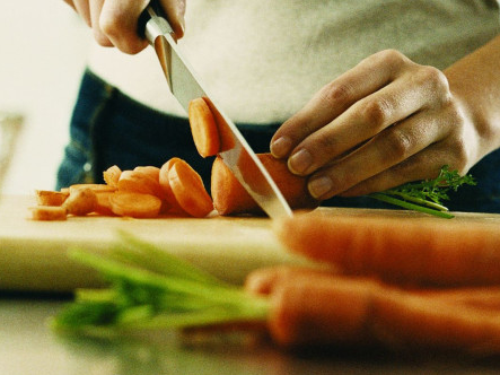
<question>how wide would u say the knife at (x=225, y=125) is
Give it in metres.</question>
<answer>Around 0.032 metres across.</answer>
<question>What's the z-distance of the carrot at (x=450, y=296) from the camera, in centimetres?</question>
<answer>Roughly 64.8 centimetres from the viewpoint.</answer>
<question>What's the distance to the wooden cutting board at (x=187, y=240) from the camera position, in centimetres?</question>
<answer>Somewhere near 83.1 centimetres.</answer>
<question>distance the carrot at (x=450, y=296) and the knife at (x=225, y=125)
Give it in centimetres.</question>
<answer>approx 45.4 centimetres</answer>
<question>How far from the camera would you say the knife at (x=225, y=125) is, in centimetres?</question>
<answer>That's 108.0 centimetres.</answer>
